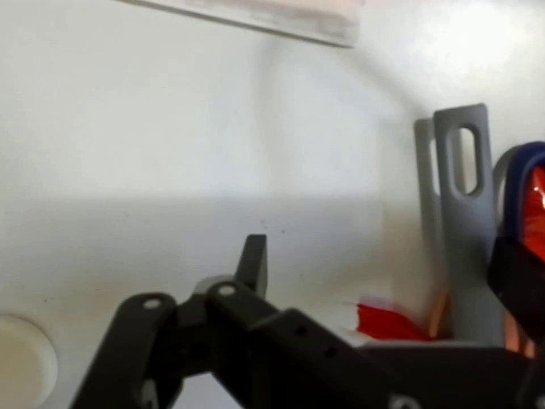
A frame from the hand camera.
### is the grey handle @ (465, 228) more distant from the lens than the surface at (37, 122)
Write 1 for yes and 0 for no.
0

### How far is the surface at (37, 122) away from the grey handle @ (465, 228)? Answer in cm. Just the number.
18.5

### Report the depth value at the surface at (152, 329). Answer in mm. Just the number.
99

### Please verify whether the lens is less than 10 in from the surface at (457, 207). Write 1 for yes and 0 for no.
1

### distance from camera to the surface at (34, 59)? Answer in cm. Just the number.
18.2

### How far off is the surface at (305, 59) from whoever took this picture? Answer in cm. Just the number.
17.1

